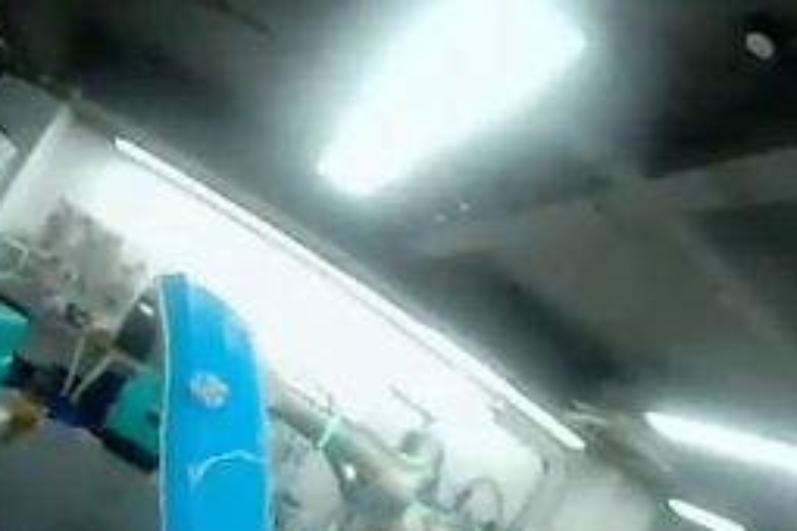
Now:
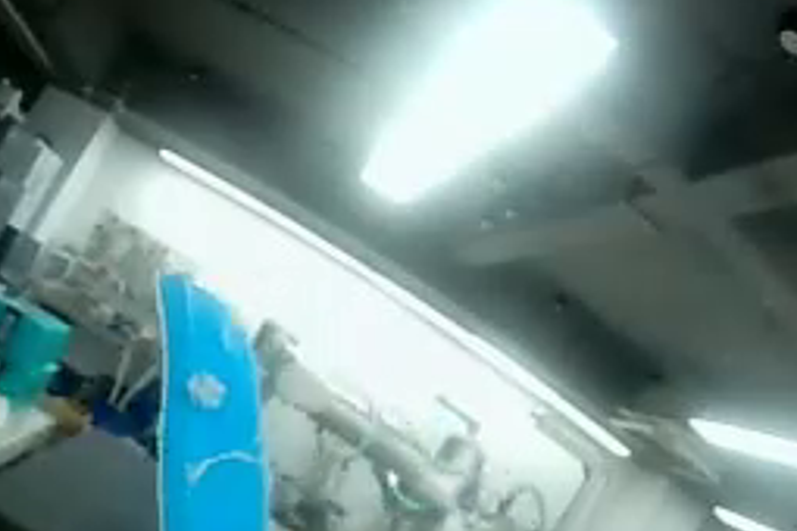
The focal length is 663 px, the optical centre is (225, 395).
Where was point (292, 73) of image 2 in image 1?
[249, 64]
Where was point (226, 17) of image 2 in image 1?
[184, 6]
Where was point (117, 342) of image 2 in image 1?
[71, 333]
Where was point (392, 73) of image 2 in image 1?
[351, 66]
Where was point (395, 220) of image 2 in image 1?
[350, 211]
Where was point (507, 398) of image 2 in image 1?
[463, 391]
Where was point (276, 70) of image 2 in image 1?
[233, 60]
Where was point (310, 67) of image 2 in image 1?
[268, 58]
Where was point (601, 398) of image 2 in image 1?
[556, 391]
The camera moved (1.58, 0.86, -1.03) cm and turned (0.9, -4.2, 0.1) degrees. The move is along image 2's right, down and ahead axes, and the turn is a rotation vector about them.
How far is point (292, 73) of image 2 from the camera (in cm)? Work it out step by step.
Same point in image 1: (249, 64)
Lens distortion: too large to triangulate
Depth by eye ≈ 438.2 cm
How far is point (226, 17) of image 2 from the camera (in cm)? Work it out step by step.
Same point in image 1: (184, 6)
Lens distortion: too large to triangulate
Depth by eye ≈ 403.6 cm
